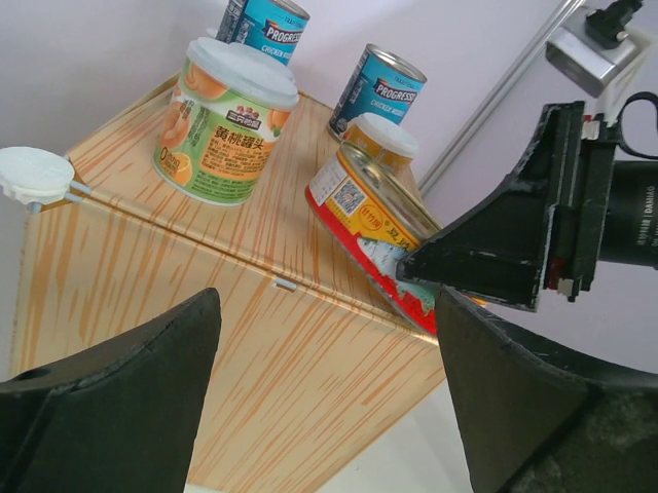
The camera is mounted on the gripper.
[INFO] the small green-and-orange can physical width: 7.1 centimetres.
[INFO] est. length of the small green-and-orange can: 11.1 centimetres.
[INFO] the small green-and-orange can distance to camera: 24.2 centimetres.
